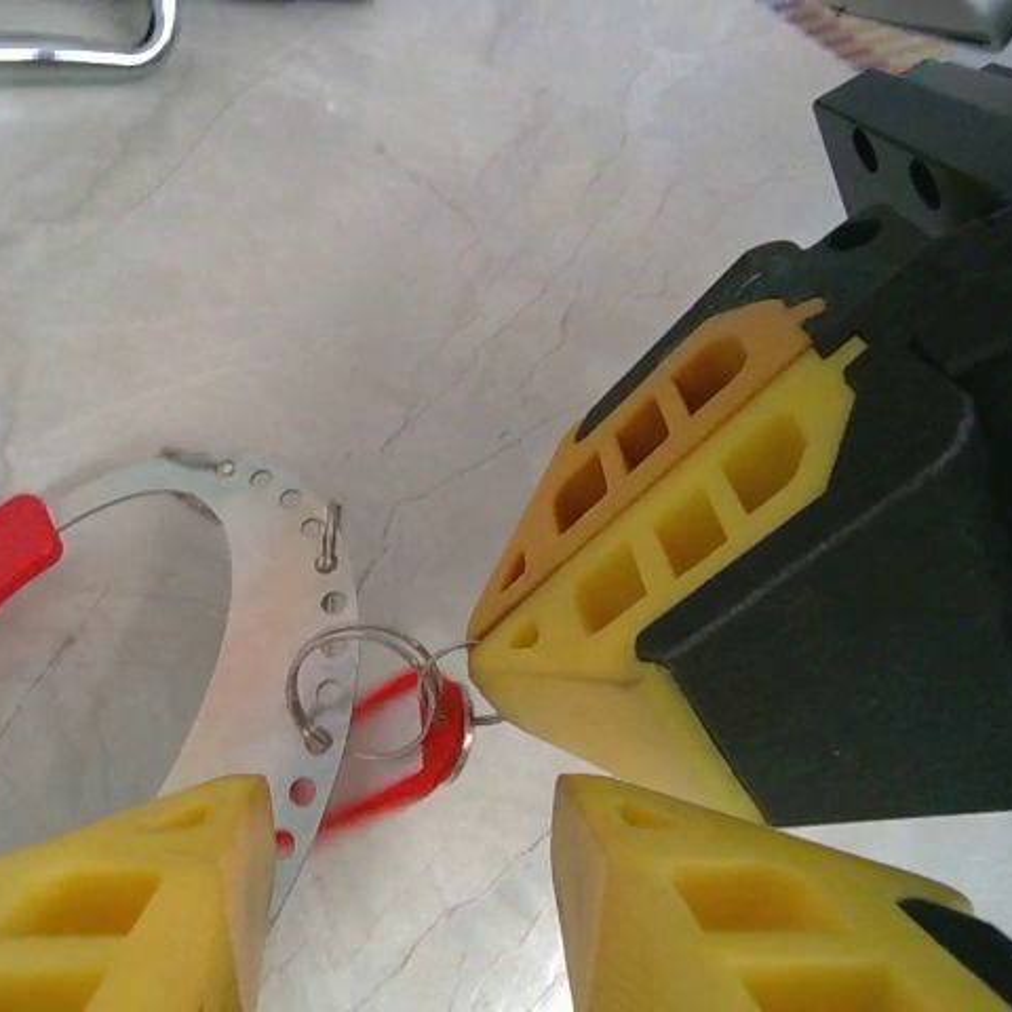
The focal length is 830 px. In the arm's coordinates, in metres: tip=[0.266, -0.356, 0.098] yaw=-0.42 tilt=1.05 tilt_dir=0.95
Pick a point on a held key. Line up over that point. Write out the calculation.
Held key: pixel (386, 770)
Where the gripper would land: (276, 907)
Gap right in the image ≈ 0.020 m
Gap up in the image ≈ 0.026 m
Image right, in the arm's axes = (cos(yaw), sin(yaw)) = (cos(-0.42), sin(-0.42)) = (0.913, -0.408)
Image up, in the arm's axes = (-sin(yaw), cos(yaw)) = (0.408, 0.913)
Move = gap right × image right + gap up × image up = 0.020 × (0.913, -0.408) + 0.026 × (0.408, 0.913) = (0.029, 0.016) m
Goal = tip + move = (0.266, -0.356) + (0.029, 0.016) = (0.295, -0.340) m
Distance to move = √(0.029² + 0.016²) = 0.033 m
Lined up already (within 0.02 m)? 0.033 ≥ 0.02, so no
